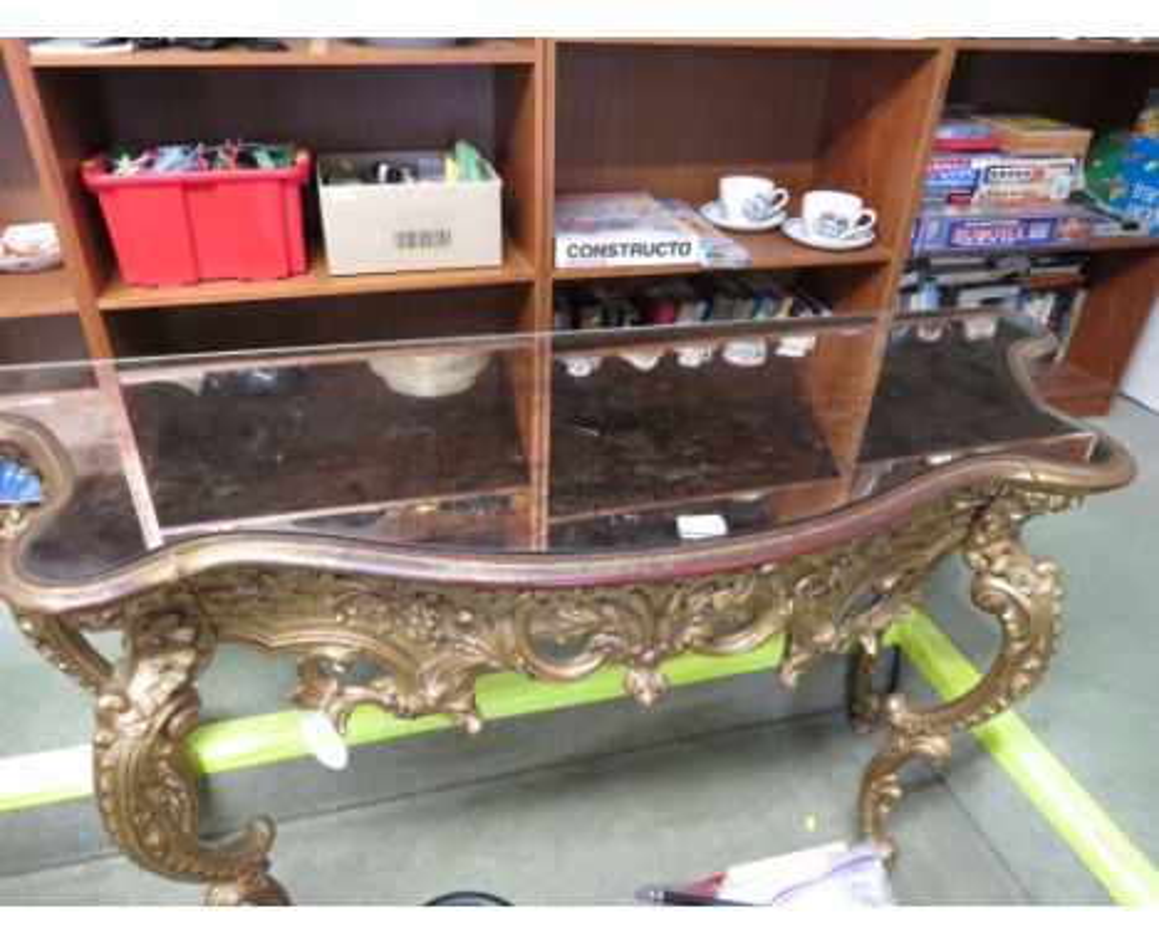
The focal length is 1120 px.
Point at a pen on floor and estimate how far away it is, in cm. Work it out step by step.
Location: (684, 897)
Endpoints: (637, 892), (759, 905)
Span in pixels = sqrt((759 - 637)**2 + (905 - 892)**2) = 123 px
True span ~ 15.6 cm
Distance from the camera = focal length * true span / span in pixels = 1120 * 15.6 / 123 = 142.0 cm
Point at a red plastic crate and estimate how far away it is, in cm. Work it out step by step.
Location: (204, 224)
Endpoints: (105, 219), (300, 226)
Span in pixels = sqrt((300 - 105)**2 + (226 - 219)**2) = 195 px
True span ~ 30.3 cm
Distance from the camera = focal length * true span / span in pixels = 1120 * 30.3 / 195 = 174.0 cm
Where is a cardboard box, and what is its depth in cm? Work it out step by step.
Location: (409, 219)
Endpoints: (323, 214), (501, 224)
Span in pixels = sqrt((501 - 323)**2 + (224 - 214)**2) = 178 px
True span ~ 28.6 cm
Distance from the camera = focal length * true span / span in pixels = 1120 * 28.6 / 178 = 180.0 cm
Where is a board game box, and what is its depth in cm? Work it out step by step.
Location: (999, 229)
Endpoints: (915, 231), (1090, 224)
Span in pixels = sqrt((1090 - 915)**2 + (231 - 224)**2) = 175 px
True span ~ 34.1 cm
Distance from the camera = focal length * true span / span in pixels = 1120 * 34.1 / 175 = 218.2 cm
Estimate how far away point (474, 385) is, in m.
1.43
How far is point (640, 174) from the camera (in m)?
2.17
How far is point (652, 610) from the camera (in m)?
1.24
